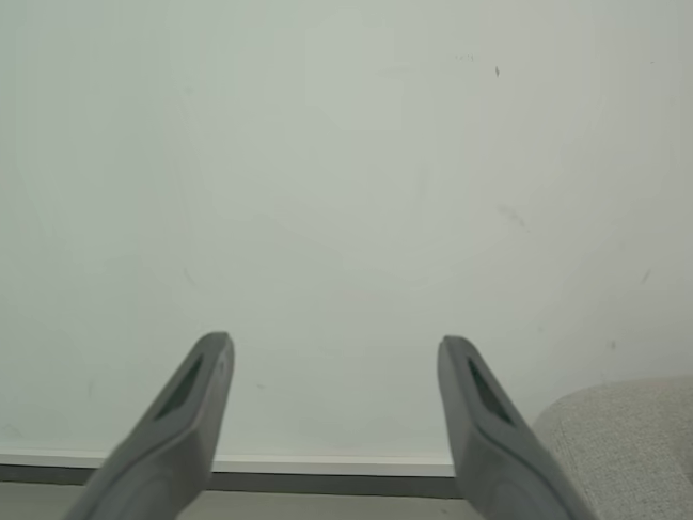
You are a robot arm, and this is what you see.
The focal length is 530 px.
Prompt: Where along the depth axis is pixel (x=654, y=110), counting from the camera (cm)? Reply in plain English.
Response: Pixel (x=654, y=110) lies at roughly 58.3 centimetres from the camera.

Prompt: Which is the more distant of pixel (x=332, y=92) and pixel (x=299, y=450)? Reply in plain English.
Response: Out of pixel (x=332, y=92) and pixel (x=299, y=450), the one further from the camera is pixel (x=299, y=450).

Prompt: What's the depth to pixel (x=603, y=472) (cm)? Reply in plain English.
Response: The camera sees pixel (x=603, y=472) at a depth of 34.9 centimetres.

